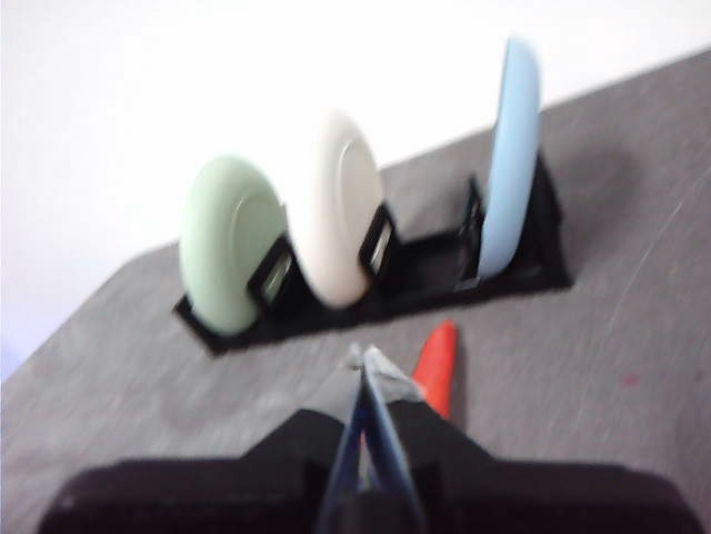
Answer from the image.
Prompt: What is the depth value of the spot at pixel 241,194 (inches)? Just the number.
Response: 20.3

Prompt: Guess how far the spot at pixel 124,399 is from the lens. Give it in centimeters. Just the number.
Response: 60.0

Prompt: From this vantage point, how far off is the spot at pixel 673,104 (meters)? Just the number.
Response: 0.557

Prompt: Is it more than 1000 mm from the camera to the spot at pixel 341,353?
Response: No

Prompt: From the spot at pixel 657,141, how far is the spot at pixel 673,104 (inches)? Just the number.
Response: 3.2

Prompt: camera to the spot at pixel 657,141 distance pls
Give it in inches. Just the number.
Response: 20.2

